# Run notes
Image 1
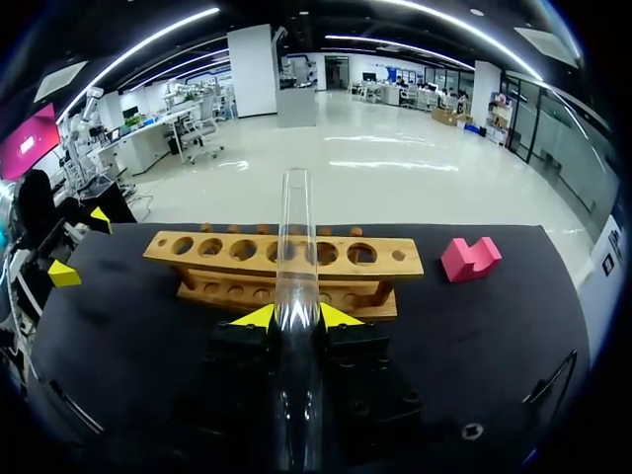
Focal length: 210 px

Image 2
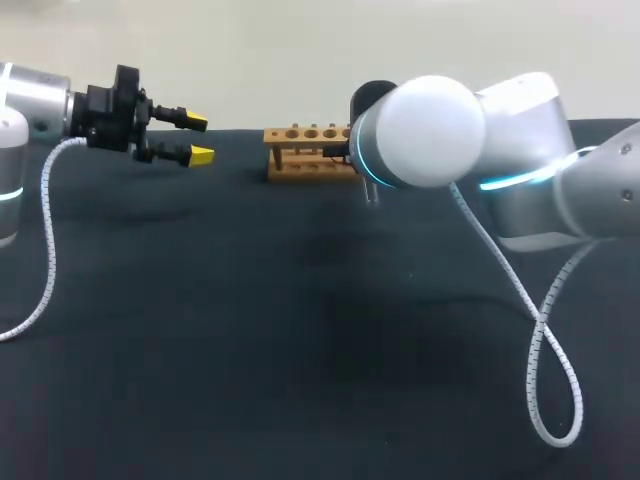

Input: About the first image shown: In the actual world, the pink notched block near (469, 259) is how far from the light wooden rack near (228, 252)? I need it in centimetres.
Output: 25.4cm
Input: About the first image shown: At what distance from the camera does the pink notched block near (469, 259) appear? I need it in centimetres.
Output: 18.5cm
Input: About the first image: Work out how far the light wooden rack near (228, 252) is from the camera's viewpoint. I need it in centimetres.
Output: 15.3cm
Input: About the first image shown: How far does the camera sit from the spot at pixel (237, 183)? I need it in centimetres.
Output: 201.5cm
